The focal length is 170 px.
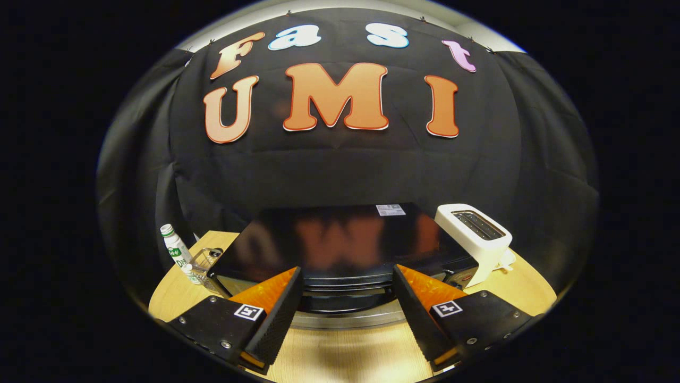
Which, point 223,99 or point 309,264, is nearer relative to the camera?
point 309,264

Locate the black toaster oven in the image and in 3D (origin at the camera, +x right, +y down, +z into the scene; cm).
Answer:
(340, 244), at (-0.6, 6.5, 20.5)

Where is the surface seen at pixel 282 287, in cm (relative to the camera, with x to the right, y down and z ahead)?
(-4.5, 7.4, 10.5)

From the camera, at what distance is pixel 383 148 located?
21.82 inches

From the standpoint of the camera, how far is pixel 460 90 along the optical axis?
473 mm

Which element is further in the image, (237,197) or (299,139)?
(237,197)

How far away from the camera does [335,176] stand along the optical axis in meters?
0.586

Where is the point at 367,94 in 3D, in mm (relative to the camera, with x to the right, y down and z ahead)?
(76, -395, 480)

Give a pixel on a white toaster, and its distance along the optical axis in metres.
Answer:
(475,234), 0.257 metres

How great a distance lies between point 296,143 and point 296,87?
23.7 centimetres

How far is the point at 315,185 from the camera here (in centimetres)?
59.7

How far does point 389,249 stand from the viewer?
0.193 metres

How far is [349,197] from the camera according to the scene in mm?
614

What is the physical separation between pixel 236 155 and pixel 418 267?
0.681 metres

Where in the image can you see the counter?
[345,351]

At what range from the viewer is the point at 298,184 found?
0.594 meters

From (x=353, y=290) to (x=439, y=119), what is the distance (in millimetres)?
678

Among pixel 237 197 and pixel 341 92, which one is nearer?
pixel 341 92

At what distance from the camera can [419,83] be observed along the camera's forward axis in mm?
468

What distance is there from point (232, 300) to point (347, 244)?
15.3 cm
